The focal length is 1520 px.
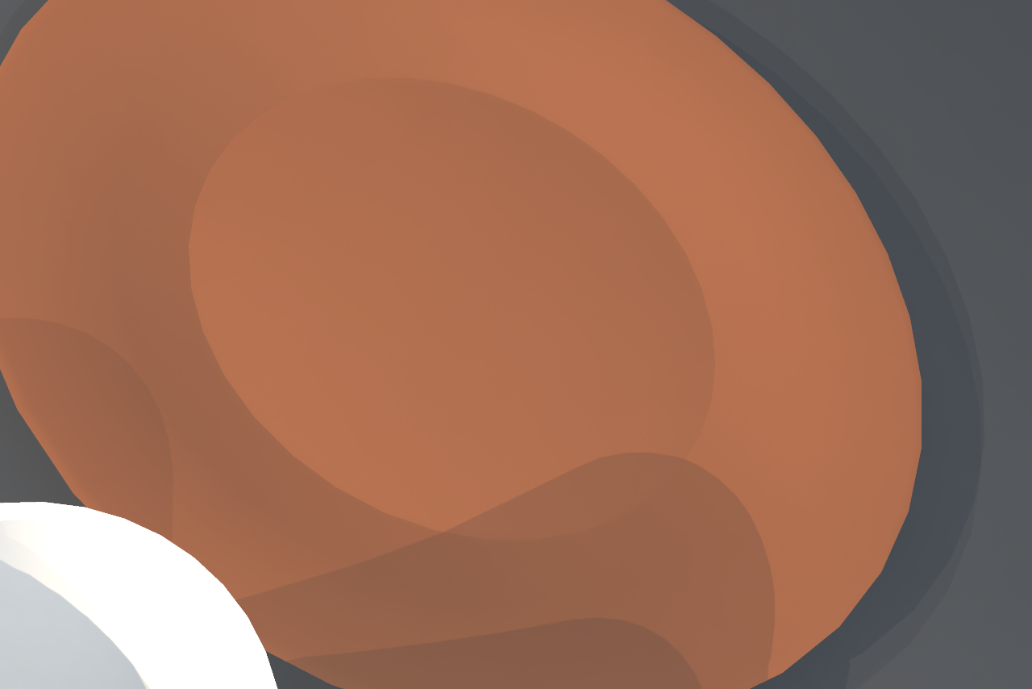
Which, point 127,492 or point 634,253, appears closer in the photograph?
point 127,492

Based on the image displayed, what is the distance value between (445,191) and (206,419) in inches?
4.30

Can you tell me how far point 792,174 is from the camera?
471 mm

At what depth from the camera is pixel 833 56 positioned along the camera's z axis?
1.785 feet

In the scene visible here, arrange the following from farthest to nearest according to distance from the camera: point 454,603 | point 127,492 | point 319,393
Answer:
point 319,393
point 454,603
point 127,492

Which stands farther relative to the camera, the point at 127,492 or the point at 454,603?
the point at 454,603

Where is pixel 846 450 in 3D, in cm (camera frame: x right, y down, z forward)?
(9.1, 2.9, 41.9)

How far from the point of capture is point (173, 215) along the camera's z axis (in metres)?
0.394

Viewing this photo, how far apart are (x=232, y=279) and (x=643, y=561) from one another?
5.03 inches

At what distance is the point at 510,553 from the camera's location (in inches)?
14.80

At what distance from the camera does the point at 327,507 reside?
36.3 centimetres

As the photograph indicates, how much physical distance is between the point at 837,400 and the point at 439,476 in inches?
4.78

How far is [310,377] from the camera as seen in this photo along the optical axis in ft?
1.261

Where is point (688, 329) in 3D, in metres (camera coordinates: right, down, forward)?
(0.050, -0.004, 0.440)

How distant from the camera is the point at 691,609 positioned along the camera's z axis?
375mm

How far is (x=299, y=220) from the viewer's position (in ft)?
1.346

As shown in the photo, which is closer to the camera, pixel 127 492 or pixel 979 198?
pixel 127 492

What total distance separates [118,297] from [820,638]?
0.191 m

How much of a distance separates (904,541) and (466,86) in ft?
0.610

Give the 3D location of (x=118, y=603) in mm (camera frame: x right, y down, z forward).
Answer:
(-65, 42, 250)

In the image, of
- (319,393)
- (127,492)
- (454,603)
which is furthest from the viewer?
(319,393)

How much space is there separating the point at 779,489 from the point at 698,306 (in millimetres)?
65

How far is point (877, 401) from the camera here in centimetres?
43.0
